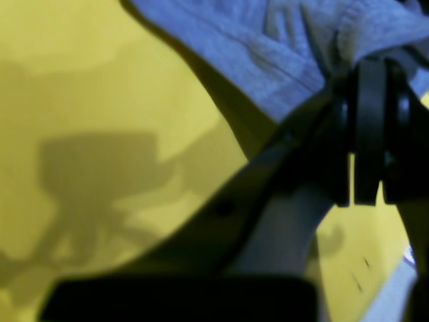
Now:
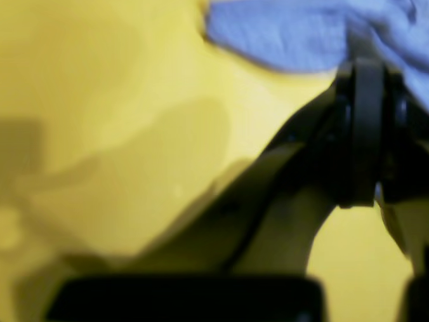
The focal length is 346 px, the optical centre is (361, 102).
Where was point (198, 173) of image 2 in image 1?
out of view
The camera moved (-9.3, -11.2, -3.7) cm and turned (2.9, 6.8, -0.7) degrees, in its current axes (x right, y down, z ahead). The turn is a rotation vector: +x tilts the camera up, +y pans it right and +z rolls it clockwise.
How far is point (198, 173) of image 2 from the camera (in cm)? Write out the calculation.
Match in image 1: out of view, so can't triangulate
Depth ≈ 19.6 cm
